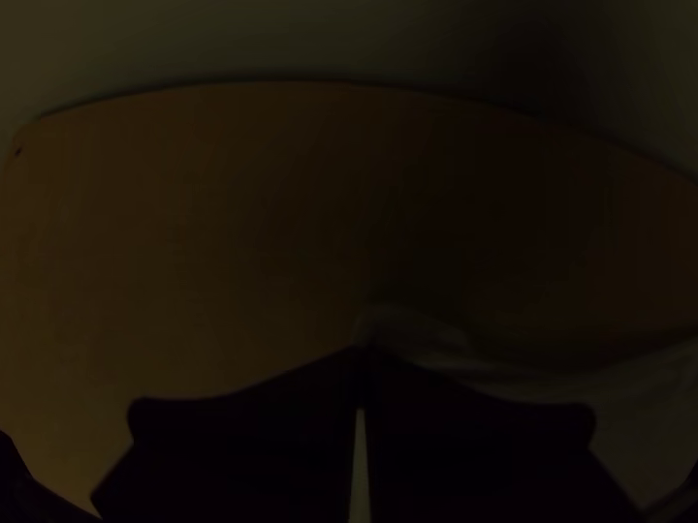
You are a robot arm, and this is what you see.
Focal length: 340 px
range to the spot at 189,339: 131 millimeters
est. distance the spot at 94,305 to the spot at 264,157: 115 millimeters
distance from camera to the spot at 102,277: 136 millimeters
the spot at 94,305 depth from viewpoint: 132 millimeters
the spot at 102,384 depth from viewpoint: 122 millimeters
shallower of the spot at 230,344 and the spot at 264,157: the spot at 230,344
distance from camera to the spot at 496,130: 162 millimeters
